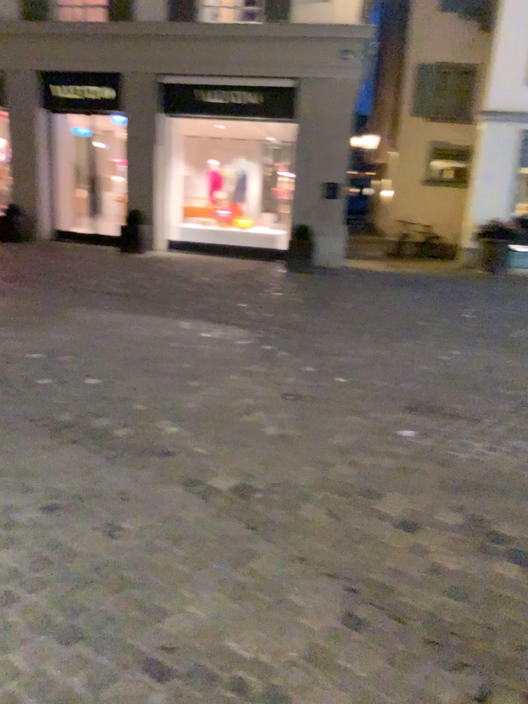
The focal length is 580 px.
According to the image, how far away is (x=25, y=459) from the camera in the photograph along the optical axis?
2.83m

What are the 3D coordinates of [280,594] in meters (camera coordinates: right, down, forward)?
(0.06, 0.85, 2.00)

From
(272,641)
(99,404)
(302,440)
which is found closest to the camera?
(272,641)

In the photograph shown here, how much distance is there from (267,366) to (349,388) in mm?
690

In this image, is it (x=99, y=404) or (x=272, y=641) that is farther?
(x=99, y=404)

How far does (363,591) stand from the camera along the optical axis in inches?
80.0

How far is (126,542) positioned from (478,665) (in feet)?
4.18

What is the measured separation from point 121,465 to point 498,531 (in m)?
1.73

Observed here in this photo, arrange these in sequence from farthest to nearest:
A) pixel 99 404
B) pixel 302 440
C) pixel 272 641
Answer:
pixel 99 404 → pixel 302 440 → pixel 272 641

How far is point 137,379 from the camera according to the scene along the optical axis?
4012mm

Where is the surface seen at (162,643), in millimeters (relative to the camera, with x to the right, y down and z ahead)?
(-298, 887, 1732)

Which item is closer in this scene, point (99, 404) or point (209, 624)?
point (209, 624)

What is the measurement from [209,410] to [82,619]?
1.84 m

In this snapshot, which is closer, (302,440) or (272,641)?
(272,641)

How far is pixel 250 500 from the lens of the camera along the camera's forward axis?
2.60 meters

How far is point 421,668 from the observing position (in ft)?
5.67

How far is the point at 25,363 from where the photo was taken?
419 cm

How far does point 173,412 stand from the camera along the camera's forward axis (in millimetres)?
3506

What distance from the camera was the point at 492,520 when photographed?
2.54 metres

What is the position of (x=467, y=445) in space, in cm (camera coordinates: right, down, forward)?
(114, 57, 327)

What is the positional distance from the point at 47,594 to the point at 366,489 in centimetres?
144

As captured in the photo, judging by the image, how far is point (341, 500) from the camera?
103 inches

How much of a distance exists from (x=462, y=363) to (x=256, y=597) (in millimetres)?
3454
